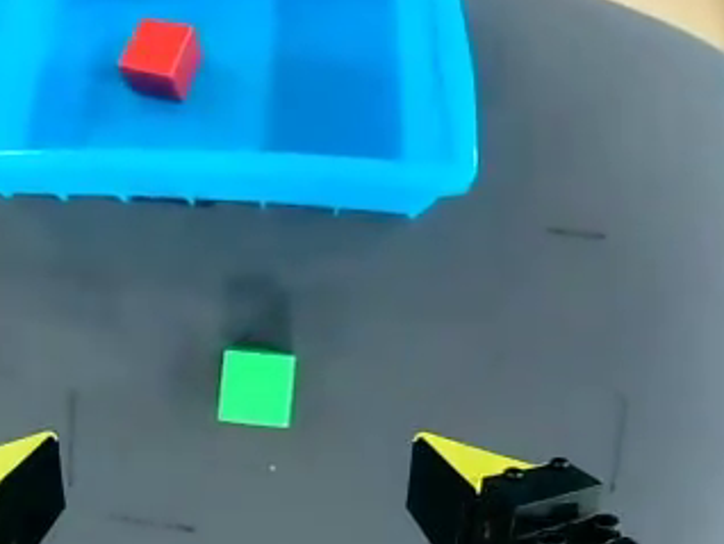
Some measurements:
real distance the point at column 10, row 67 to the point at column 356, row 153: 18.7 centimetres
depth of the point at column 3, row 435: 18.7 centimetres
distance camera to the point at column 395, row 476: 21.9 centimetres
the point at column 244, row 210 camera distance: 22.3 centimetres
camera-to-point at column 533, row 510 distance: 7.3 centimetres
